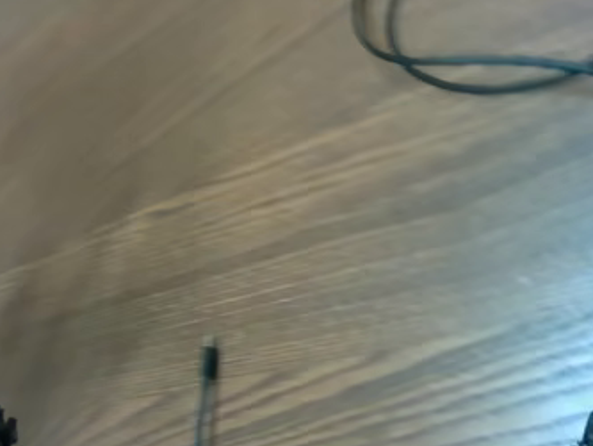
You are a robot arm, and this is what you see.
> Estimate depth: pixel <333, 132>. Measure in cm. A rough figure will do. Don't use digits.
forty centimetres
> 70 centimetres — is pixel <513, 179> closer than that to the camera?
yes
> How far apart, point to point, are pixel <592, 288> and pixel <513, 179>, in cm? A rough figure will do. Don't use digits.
seven centimetres
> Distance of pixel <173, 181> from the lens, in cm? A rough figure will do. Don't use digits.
fifty centimetres
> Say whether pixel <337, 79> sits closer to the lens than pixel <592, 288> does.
no
